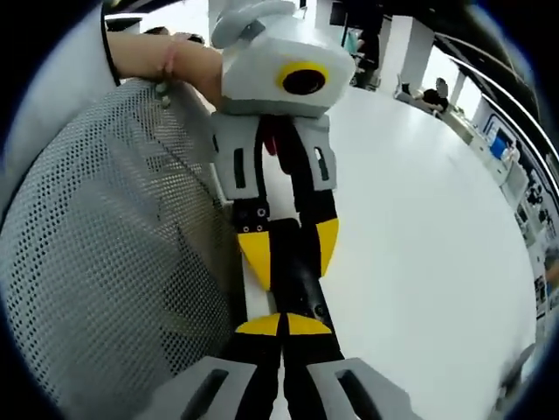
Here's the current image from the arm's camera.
Query: Can you tell me whether the spot at pixel (423, 202) or the spot at pixel (303, 108) is closer to the camera?
Result: spot at pixel (303, 108)
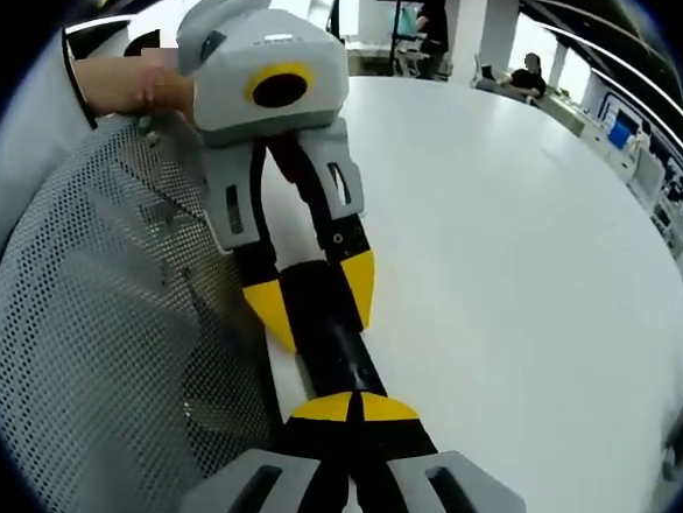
Query: Can you tell me whether the spot at pixel (282, 371) or the spot at pixel (395, 124) is closer to the camera?
Result: spot at pixel (282, 371)
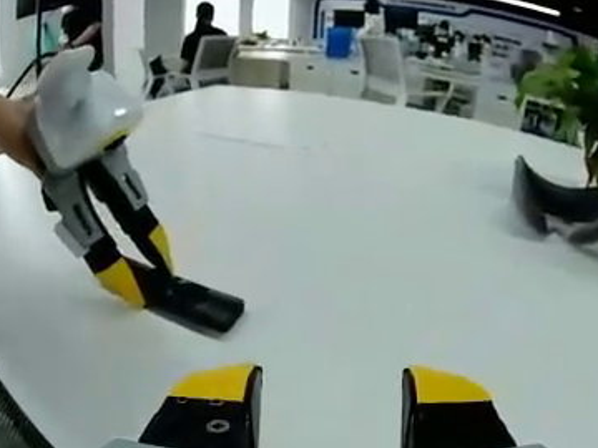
Query: Can you tell me whether the spot at pixel (148, 312) or the spot at pixel (422, 181) is closer to the camera?
Result: spot at pixel (148, 312)
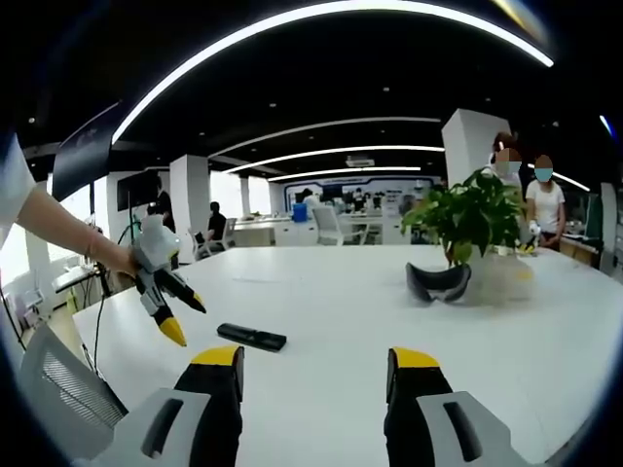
Query: Can you tell me whether the spot at pixel (233, 197) or the spot at pixel (379, 220) is closer to the camera?
Result: spot at pixel (379, 220)
